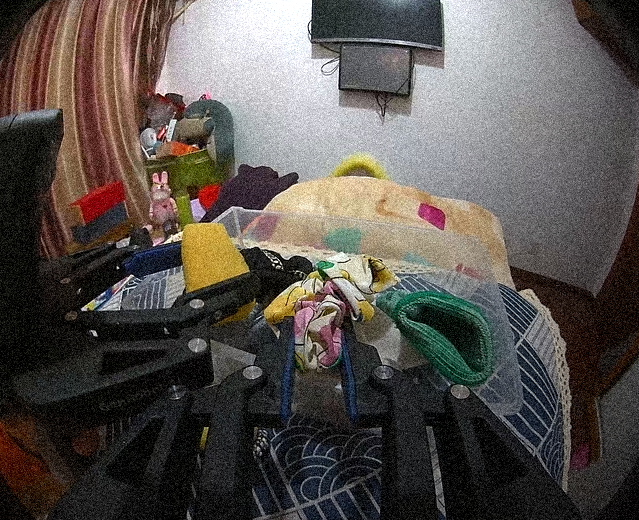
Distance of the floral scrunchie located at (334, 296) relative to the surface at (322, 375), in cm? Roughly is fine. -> ~4cm.
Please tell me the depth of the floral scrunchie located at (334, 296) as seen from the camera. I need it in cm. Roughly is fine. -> ~12cm.
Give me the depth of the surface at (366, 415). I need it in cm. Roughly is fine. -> ~6cm.
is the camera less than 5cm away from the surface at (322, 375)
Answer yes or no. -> No.
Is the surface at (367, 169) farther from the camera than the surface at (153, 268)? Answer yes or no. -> Yes.
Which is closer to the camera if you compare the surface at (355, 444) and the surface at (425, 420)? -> The surface at (425, 420).
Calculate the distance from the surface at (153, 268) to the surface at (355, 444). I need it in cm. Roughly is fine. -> ~18cm.
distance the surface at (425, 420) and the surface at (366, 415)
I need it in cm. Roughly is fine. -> ~2cm.
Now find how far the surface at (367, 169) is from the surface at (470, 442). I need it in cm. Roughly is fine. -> ~149cm.
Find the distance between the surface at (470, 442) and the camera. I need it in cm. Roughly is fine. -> ~4cm.
